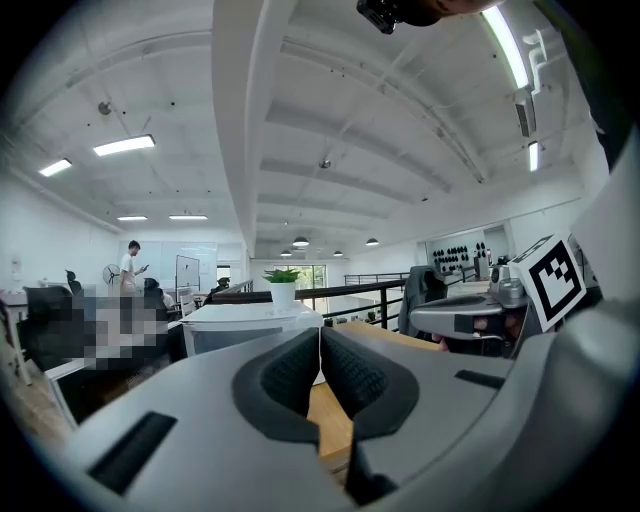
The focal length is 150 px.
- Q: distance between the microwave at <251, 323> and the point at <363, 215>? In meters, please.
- Approx. 6.45 m
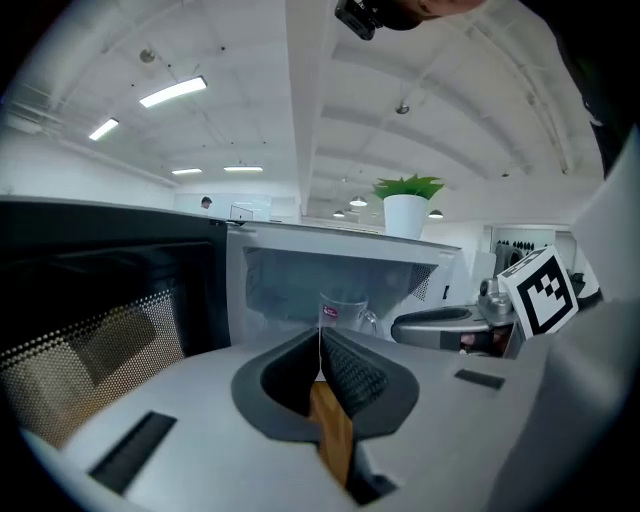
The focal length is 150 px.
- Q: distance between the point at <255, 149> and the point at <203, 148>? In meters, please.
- Approx. 1.85 m
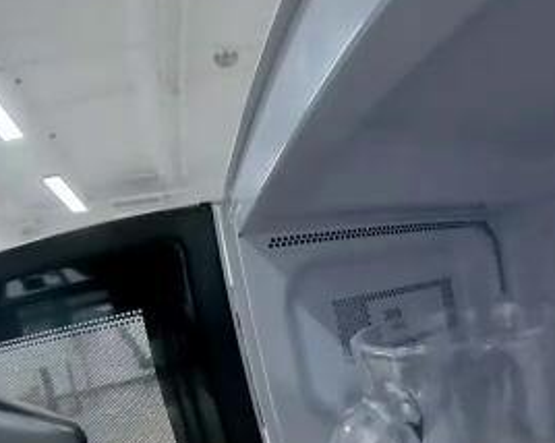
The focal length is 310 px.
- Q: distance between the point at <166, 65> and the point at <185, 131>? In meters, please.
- Approx. 1.43 m
